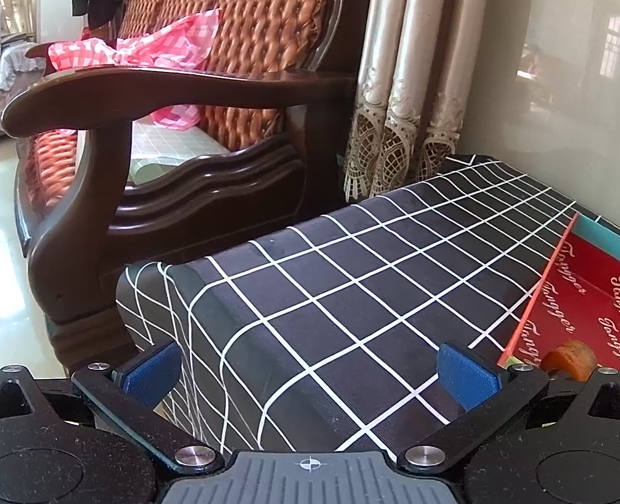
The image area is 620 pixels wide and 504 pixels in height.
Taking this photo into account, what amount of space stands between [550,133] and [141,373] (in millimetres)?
634

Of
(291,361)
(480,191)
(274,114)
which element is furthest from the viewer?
(274,114)

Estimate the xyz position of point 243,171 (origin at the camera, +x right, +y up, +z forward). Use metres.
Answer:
(-0.115, 0.139, 0.663)

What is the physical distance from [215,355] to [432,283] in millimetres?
164

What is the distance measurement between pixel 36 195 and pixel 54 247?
0.142m

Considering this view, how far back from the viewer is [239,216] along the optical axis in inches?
26.09

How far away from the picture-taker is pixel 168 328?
0.300 m

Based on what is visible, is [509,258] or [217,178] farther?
[217,178]

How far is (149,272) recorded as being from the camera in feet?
0.991

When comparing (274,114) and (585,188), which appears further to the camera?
(274,114)

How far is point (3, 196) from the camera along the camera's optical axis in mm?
1193

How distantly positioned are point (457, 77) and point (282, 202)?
376mm

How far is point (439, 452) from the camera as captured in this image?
0.202 ft

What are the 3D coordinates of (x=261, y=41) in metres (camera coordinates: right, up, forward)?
(-0.100, 0.436, 0.726)

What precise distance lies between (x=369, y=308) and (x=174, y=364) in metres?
0.159

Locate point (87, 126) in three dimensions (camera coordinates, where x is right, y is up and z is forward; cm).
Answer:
(-27.8, 15.6, 41.4)

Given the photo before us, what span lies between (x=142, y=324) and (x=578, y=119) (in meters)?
0.640

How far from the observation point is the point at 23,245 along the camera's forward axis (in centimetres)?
49.8

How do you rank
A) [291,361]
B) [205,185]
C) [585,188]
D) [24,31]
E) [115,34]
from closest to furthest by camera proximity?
[291,361] < [585,188] < [205,185] < [115,34] < [24,31]

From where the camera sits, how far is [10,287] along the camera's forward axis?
0.840 m

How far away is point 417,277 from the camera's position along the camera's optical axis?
290 millimetres

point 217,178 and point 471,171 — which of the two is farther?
point 217,178

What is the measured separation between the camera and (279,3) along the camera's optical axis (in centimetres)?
68.5
